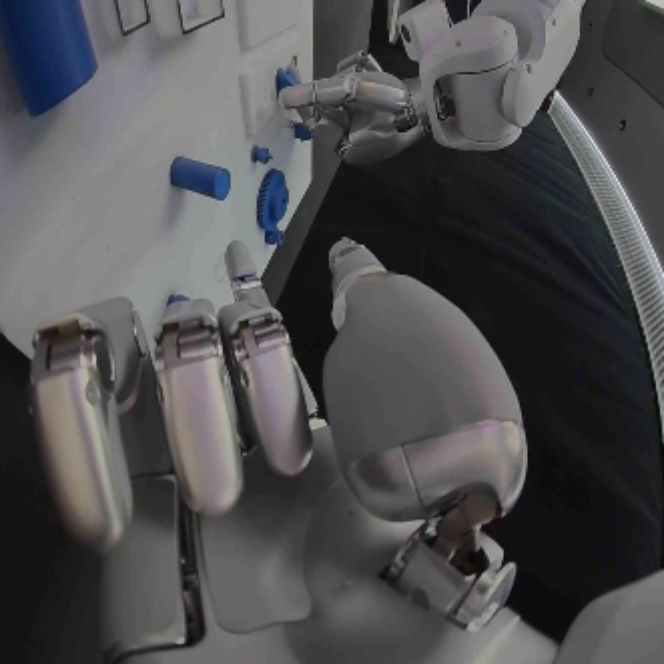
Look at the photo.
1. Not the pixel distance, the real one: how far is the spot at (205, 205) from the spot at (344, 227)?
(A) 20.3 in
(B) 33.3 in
(B)
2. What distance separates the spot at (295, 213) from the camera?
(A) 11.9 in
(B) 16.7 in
(B)
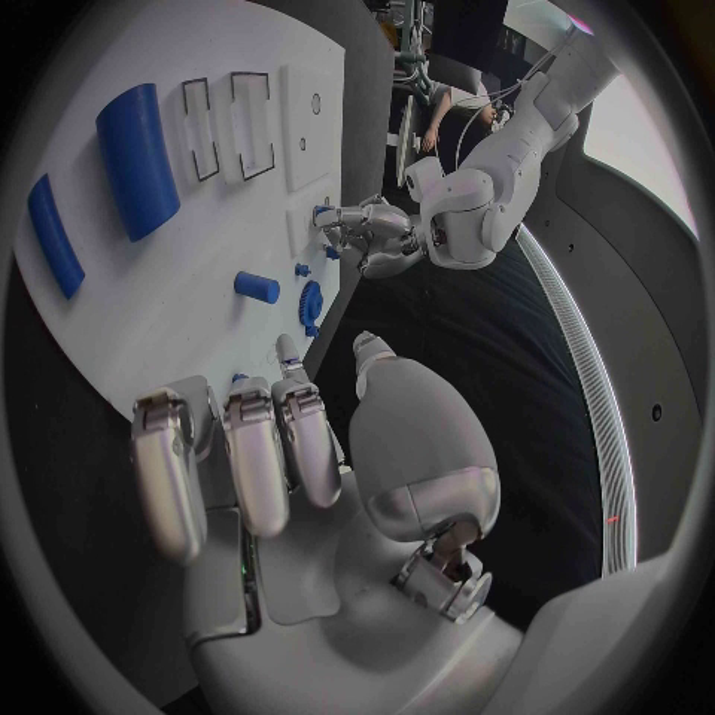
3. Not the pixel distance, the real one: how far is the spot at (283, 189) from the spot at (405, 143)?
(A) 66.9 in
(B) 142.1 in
(A)
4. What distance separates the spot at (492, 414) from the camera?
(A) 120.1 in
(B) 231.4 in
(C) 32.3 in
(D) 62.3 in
(C)
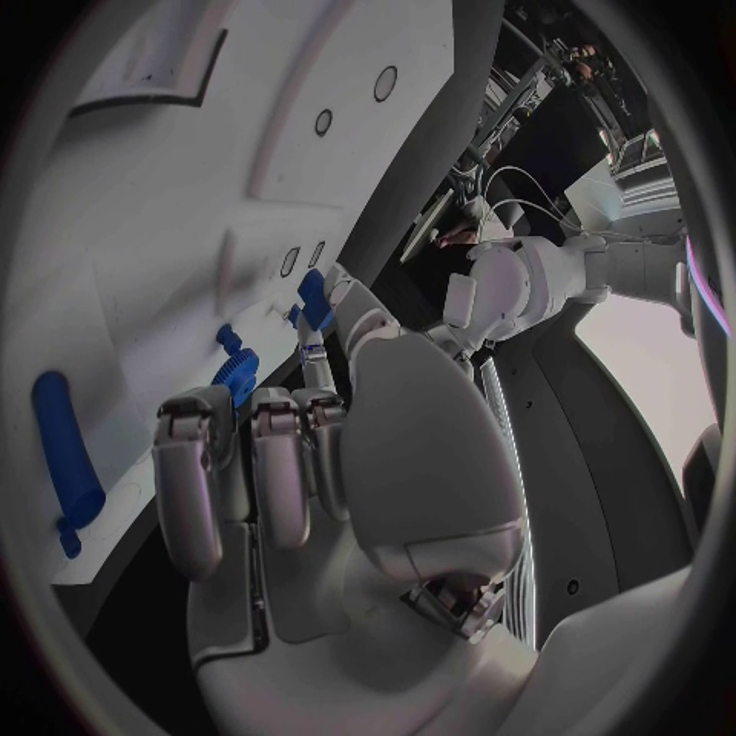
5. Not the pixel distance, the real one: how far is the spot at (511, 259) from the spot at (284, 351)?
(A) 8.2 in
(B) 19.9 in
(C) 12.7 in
(C)
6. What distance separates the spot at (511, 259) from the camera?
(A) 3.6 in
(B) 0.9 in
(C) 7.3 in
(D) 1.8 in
(C)
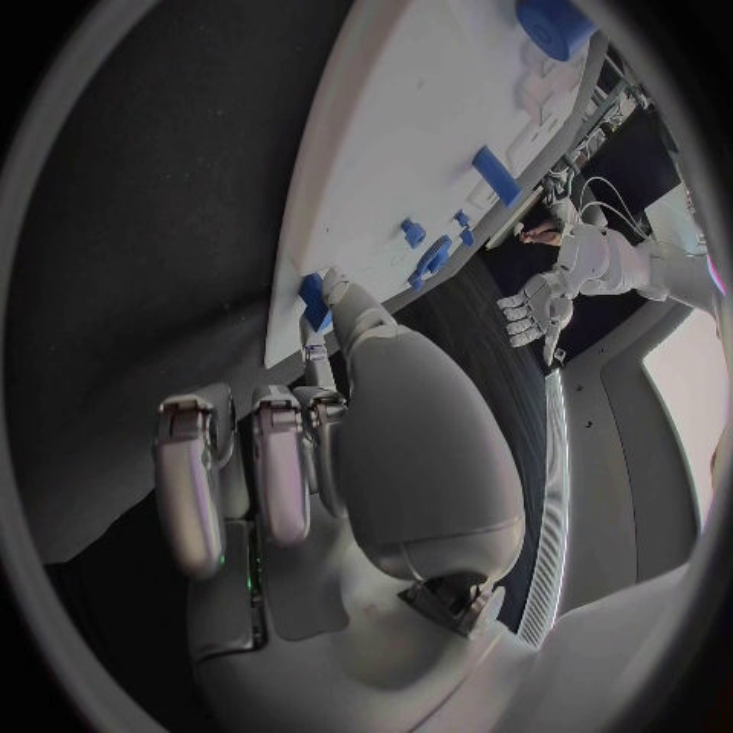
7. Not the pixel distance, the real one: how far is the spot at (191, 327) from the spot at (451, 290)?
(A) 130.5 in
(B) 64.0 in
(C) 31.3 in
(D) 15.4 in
(B)
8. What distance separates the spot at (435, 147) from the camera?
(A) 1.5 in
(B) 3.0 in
(B)
